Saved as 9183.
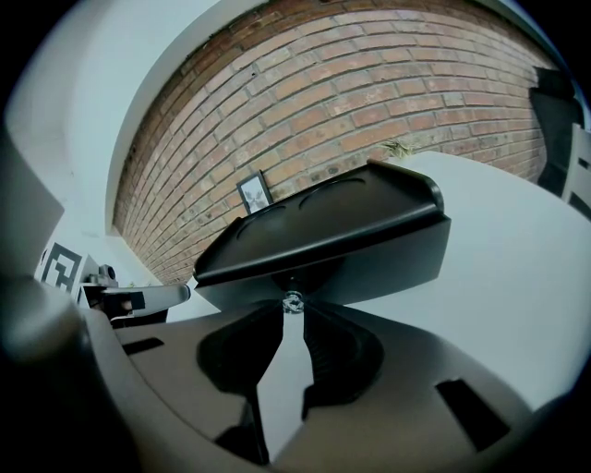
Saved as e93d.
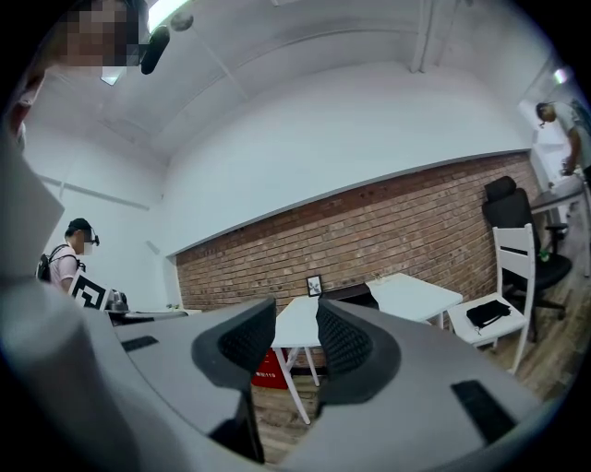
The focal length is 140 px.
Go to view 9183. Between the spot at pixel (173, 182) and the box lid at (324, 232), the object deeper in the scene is the spot at pixel (173, 182).
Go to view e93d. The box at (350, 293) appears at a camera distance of 589mm.
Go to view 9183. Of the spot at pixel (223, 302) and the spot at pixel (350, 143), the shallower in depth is the spot at pixel (223, 302).
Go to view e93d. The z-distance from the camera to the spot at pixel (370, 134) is 871mm.
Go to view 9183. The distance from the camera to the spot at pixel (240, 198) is 515mm.
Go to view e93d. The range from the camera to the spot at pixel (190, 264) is 1409mm.
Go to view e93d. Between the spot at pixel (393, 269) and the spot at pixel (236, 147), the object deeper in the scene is the spot at pixel (236, 147).
